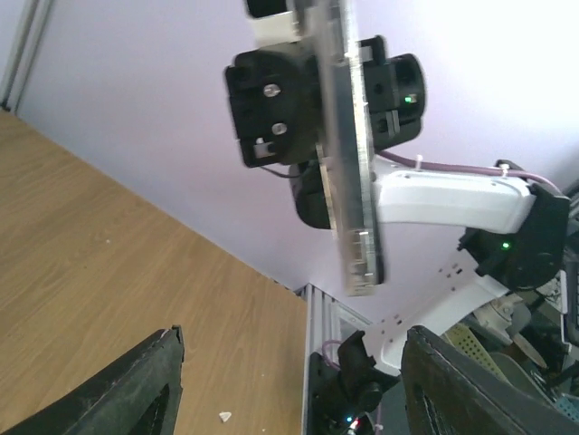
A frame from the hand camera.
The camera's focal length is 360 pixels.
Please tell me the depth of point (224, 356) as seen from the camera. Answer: 0.533 m
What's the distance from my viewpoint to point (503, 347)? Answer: 1.342 m
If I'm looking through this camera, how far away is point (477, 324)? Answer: 1.322 m
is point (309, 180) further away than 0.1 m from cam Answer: Yes
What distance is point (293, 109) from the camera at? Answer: 0.198 m
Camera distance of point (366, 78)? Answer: 0.218 m
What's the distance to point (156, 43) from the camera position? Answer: 0.631 m
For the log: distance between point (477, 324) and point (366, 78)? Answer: 1.372 m
